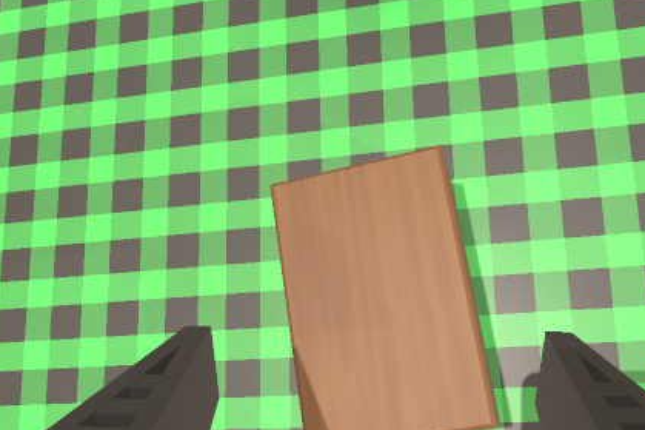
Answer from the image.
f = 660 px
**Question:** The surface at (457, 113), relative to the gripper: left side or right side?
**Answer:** Right.

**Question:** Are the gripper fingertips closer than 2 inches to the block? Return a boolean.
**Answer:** True

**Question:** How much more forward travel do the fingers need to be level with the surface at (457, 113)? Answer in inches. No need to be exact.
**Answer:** 4 inches.

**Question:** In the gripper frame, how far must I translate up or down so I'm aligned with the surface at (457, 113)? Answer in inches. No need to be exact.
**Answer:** Up: 1 inch.

